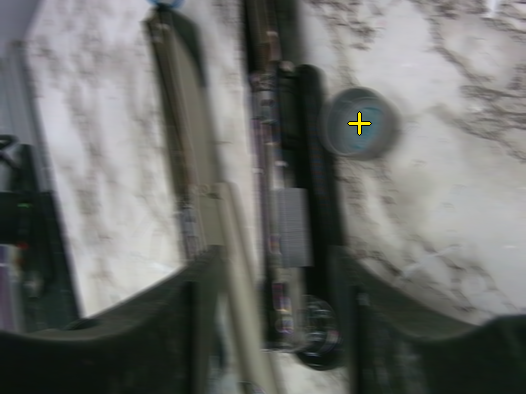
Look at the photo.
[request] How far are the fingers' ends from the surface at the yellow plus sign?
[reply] ~7.7 centimetres
